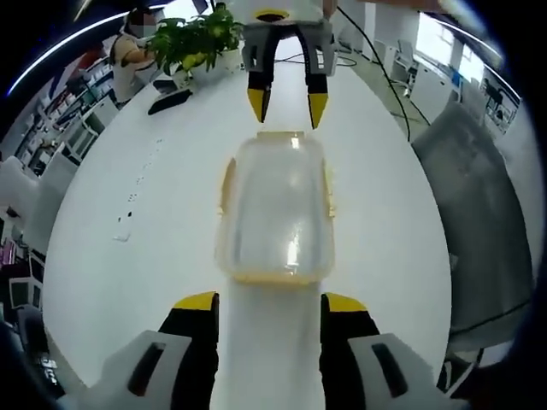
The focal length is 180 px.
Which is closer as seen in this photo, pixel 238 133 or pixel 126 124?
pixel 238 133

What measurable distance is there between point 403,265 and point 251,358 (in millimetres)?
235

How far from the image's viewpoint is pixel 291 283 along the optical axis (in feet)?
0.676

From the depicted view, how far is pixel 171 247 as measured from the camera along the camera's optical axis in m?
0.240

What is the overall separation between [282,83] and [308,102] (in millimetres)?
382

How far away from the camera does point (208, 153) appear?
12.67 inches

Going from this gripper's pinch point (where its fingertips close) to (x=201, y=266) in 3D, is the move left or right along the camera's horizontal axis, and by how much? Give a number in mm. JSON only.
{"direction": "left", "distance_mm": 91}

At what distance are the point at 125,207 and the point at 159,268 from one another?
0.580 feet

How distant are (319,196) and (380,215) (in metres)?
0.099

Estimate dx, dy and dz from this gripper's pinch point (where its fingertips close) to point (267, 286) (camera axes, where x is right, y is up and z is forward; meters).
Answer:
(-0.002, -0.040, 0.082)

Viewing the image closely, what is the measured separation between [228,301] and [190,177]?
218 mm

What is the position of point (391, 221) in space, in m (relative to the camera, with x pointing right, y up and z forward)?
(0.180, -0.015, 0.227)

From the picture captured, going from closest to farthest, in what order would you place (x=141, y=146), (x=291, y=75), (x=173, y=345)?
(x=173, y=345) → (x=141, y=146) → (x=291, y=75)

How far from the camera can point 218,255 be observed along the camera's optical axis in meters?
0.229

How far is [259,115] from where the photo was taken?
0.203 m

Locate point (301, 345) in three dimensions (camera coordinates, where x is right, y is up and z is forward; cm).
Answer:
(3.6, -15.7, 16.8)

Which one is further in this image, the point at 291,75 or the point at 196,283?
the point at 291,75

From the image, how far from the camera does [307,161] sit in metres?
0.289

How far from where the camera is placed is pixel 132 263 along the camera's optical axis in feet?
0.758

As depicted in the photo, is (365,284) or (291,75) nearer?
(365,284)

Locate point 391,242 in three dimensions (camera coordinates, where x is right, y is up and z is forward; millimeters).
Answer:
(173, -44, 214)

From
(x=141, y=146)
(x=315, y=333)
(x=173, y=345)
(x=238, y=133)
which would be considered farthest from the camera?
(x=141, y=146)

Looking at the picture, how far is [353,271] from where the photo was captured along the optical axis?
204mm

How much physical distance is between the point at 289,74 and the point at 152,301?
70.7 cm

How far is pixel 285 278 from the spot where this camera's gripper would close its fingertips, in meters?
0.093

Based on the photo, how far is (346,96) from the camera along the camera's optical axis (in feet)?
1.307

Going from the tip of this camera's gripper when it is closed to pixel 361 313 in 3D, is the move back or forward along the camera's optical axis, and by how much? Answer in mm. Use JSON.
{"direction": "back", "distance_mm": 52}
